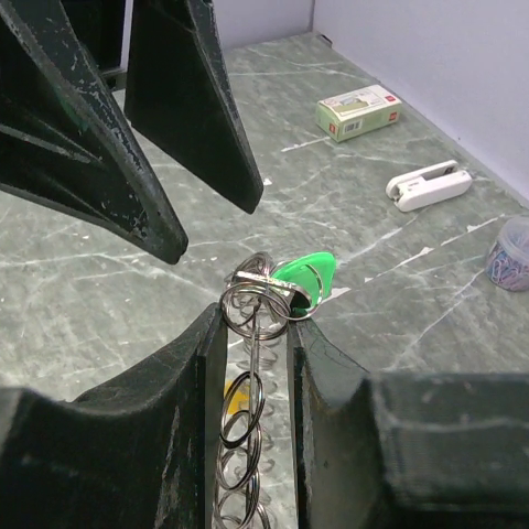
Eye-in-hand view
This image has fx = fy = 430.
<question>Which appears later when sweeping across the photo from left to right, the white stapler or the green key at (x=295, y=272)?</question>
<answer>the white stapler</answer>
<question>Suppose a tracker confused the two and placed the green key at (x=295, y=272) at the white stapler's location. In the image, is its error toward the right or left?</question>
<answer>right</answer>
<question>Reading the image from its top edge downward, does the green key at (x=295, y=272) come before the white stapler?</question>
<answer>no</answer>
